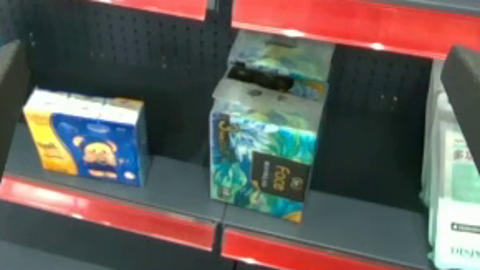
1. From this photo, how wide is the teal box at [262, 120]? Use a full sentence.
The true width of the teal box at [262, 120] is 12.9 cm.
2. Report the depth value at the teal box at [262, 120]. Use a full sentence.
Measured from the camera, the teal box at [262, 120] is 64.9 cm away.
